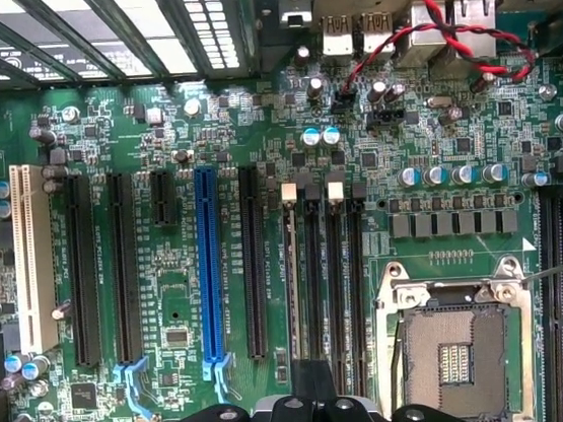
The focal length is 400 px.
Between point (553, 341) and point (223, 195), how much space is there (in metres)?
0.17

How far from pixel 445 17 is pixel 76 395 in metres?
0.24

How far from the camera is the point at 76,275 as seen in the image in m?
0.18

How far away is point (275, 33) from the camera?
186mm

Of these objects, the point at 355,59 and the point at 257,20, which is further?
the point at 355,59

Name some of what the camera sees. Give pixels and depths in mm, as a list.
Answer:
- ram [292, 281]: 191 mm

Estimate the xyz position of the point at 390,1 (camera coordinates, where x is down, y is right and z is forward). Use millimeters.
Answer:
(-85, 44, 165)

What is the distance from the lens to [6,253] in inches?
7.41

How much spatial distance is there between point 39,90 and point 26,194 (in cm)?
5.2

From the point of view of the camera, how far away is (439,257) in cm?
19.2

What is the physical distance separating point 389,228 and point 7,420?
20.9cm

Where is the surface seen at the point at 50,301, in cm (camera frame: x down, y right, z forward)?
(4.3, -10.9, 18.5)

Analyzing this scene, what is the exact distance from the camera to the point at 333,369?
0.19 m

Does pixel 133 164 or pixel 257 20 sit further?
pixel 133 164

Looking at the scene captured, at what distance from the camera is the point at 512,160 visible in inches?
7.61

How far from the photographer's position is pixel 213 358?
0.597ft

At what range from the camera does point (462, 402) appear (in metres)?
0.19
